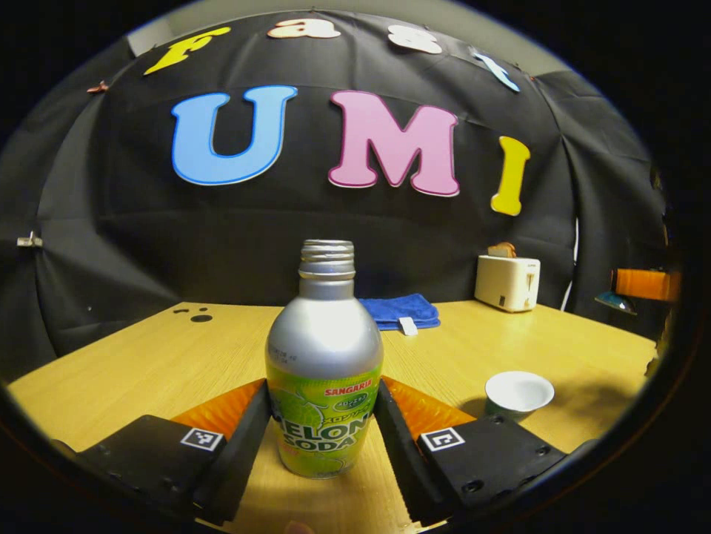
**Is pixel <146, 225> out past 20 cm from the camera? (yes/no)**
Yes

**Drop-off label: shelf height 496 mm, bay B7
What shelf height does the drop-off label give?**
496 mm

**Hey, which is nearer the camera, pixel <208, 366> or pixel <207, 285>?**
Pixel <208, 366>

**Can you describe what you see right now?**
My gripper is around a silver and green melon soda bottle on a wooden table, with a blue cloth, a white cup and a toaster nearby, and colorful letters on a black curtain behind.

**Of the wooden table at <146, 363> and pixel <398, 107>, which lies nearer to the camera?**
The wooden table at <146, 363>

**What depth does the camera see pixel <261, 397> at? (Unit: cm)**
10.2 cm

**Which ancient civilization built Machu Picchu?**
The Inca

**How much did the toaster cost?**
I can't tell its price from the photo.

